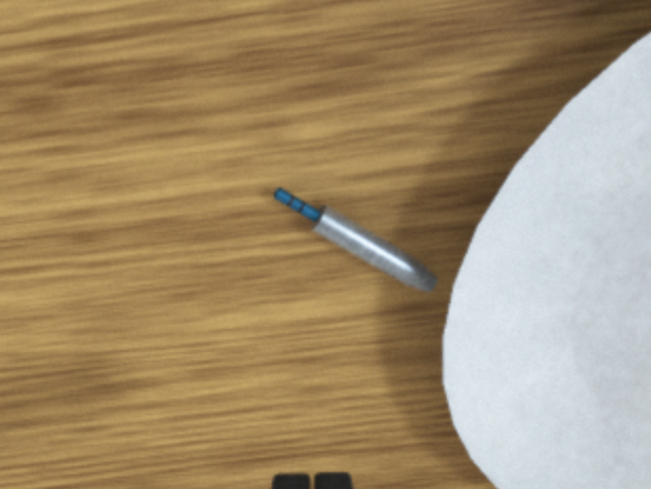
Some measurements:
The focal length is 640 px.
Question: I need to know which is nearer the camera, point (342, 348) or point (15, 28).
Answer: Point (15, 28).

Question: What's the camera's distance to point (289, 220), in centimetres?
Answer: 18.9 cm.

Question: depth of the plug @ (363, 243)
(Unit: centimetres)
Answer: 18.4 cm.

Question: The plug @ (363, 243) and point (289, 220): distance, in centimetres?
Answer: 2.3 cm.

Question: Camera distance of point (142, 167), in centimetres?
Answer: 18.0 cm.

